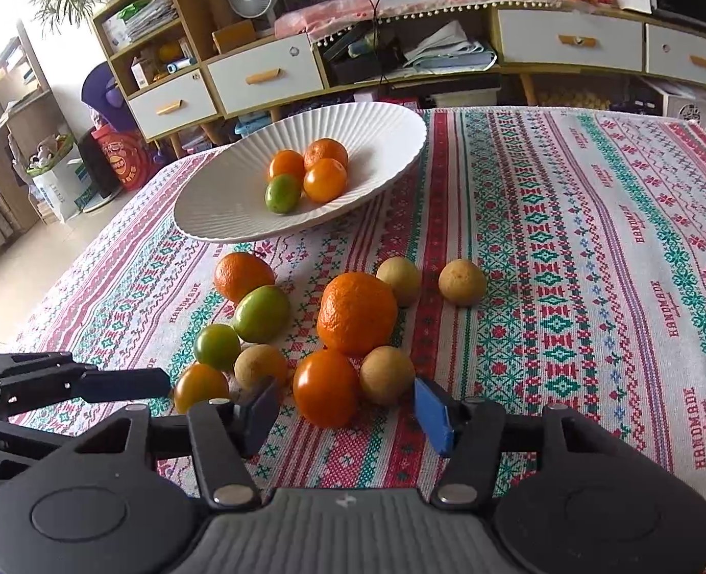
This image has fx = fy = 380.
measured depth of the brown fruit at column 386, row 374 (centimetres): 15.7
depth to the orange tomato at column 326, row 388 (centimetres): 15.6
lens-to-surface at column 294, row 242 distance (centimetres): 26.4
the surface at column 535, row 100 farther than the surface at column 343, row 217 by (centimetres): 71.0
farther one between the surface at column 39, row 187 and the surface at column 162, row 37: surface at column 39, row 187
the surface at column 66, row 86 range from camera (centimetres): 132.1
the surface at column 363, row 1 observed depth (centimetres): 86.8
